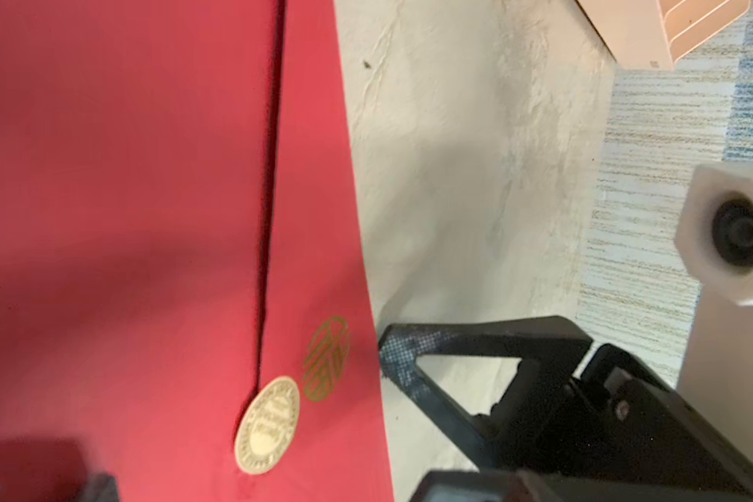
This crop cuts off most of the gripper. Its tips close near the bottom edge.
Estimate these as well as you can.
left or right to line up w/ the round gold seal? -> left
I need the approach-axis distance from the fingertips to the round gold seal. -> 3.5 cm
